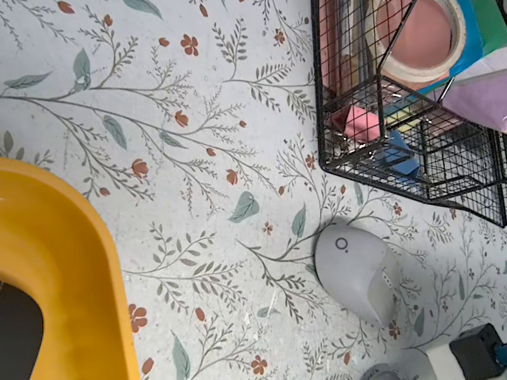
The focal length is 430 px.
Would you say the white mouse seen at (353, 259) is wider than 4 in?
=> no
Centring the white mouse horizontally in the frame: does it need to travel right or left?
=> left
